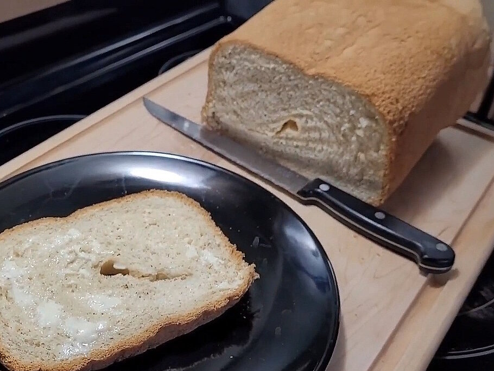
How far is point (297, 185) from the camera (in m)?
0.32
